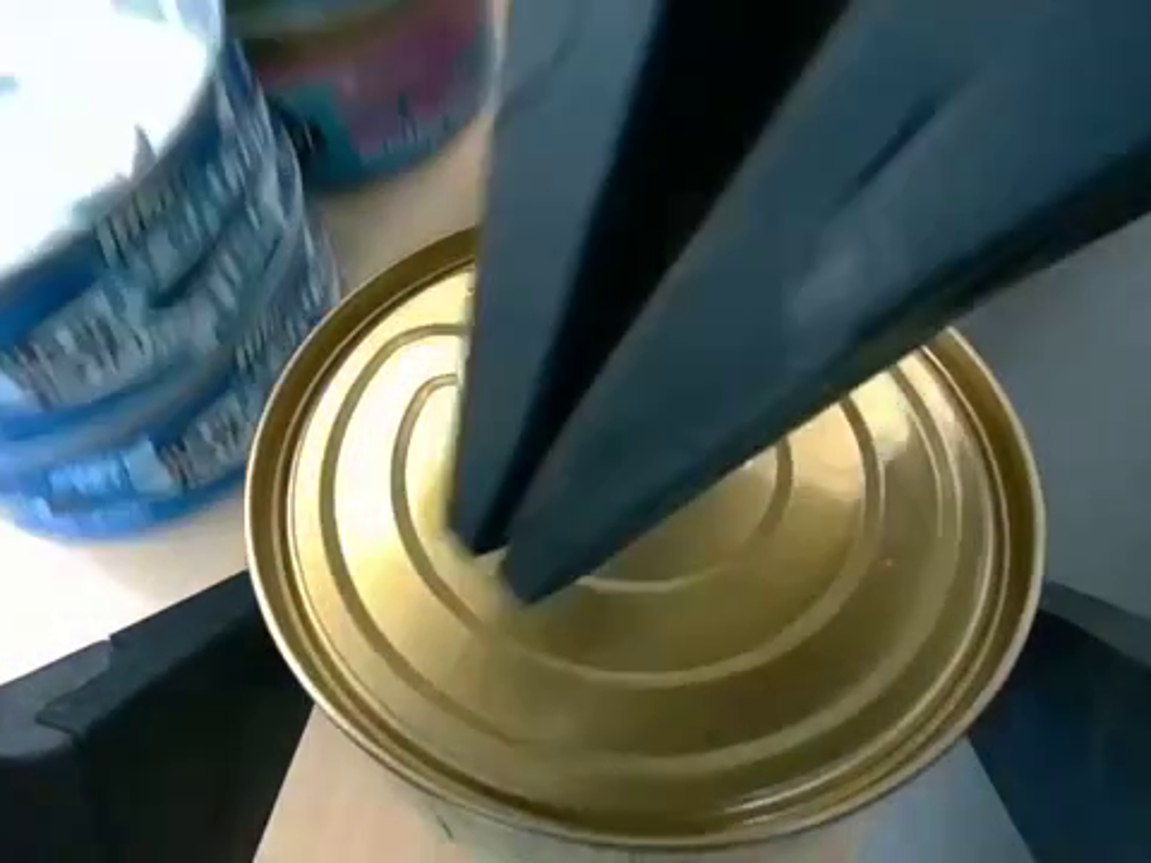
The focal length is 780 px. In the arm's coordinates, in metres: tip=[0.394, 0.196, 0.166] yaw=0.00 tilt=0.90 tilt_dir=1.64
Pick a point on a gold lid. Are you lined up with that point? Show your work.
Gold lid: at (576, 610)
Spot straight below the gripper: (630, 575)
Gap right in the image ≈ -0.005 m
Gap up in the image ≈ -0.015 m
Image right, in the arm's axes = (cos(yaw), sin(yaw)) = (cos(0.00), sin(0.00)) = (1.000, 0.000)
Image up, in the arm's axes = (-sin(yaw), cos(yaw)) = (0.000, 1.000)
Move = gap right * image right + gap up * image up = -0.005 * (1.000, 0.000) + (-0.015) * (0.000, 1.000) = (-0.005, -0.015) m
Goal = tip + move = (0.394, 0.196) + (-0.005, -0.015) = (0.389, 0.181) m
Length of the move = sqrt((-0.005)^2 + (-0.015)^2) = 0.016 m
Lined up (within 0.02 m)? 0.016 < 0.02, so yes
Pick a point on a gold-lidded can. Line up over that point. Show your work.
Gold-lidded can: at (838, 626)
Spot straight below the gripper: (630, 575)
Gap right in the image ≈ 0.020 m
Gap up in the image ≈ -0.017 m
Image right, in the arm's axes = (cos(yaw), sin(yaw)) = (cos(0.00), sin(0.00)) = (1.000, 0.000)
Image up, in the arm's axes = (-sin(yaw), cos(yaw)) = (0.000, 1.000)
Move = gap right * image right + gap up * image up = 0.020 * (1.000, 0.000) + (-0.017) * (0.000, 1.000) = (0.020, -0.017) m
Goal = tip + move = (0.394, 0.196) + (0.020, -0.017) = (0.414, 0.179) m
Length of the move = sqrt(0.020^2 + (-0.017)^2) = 0.026 m
Lined up before the move (within 0.02 m)? 0.026 >= 0.02, so no
